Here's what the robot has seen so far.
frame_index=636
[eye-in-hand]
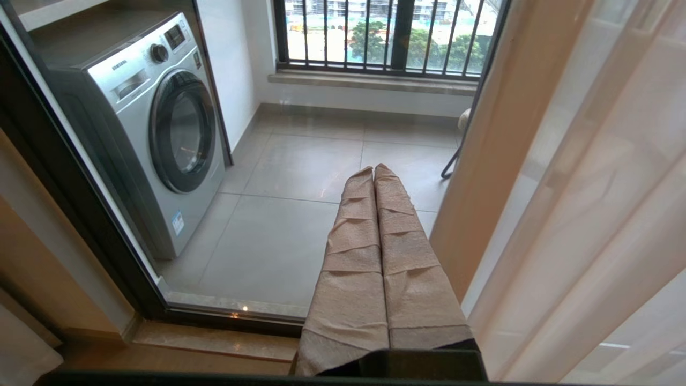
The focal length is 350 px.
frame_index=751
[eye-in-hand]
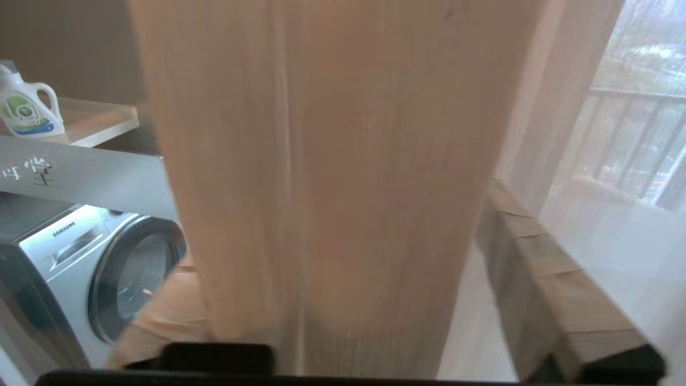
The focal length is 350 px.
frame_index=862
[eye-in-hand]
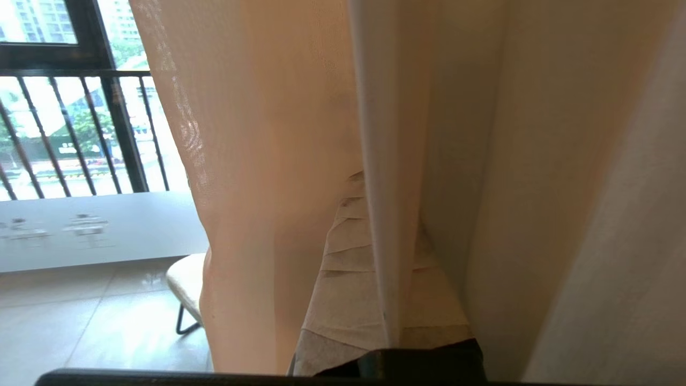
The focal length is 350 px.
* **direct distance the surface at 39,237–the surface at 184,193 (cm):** 71.9
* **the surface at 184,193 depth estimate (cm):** 183.0
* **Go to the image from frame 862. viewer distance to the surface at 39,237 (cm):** 171.2
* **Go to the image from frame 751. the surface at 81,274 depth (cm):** 103.8
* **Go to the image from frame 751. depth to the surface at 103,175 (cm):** 34.3
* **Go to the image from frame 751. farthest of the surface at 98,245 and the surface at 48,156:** surface at 98,245
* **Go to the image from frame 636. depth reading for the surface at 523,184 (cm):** 47.8
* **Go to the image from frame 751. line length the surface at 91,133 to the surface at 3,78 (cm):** 26.9
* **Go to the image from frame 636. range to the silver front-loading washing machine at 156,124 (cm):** 115.5
